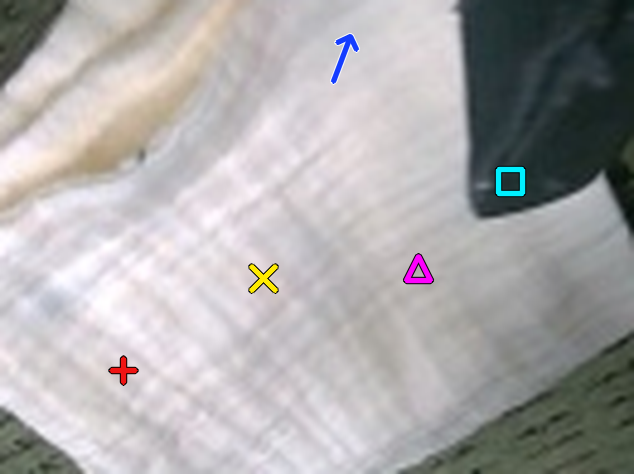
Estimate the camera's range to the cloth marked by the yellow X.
About 23.5 centimeters.
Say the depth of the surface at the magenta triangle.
About 24.1 centimeters.
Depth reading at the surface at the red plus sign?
About 23.0 centimeters.
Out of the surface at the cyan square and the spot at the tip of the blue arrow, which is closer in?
The surface at the cyan square.
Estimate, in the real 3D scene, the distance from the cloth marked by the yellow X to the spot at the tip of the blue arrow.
About 5.7 centimeters.
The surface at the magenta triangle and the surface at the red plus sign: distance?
About 7.0 centimeters.
